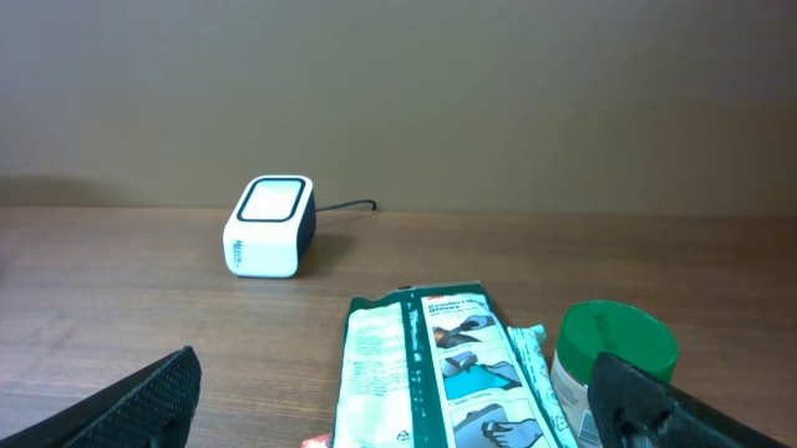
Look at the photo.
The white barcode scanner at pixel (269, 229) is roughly 4.1 inches across.
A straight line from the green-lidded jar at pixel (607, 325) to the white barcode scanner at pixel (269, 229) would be 13.7 inches long.
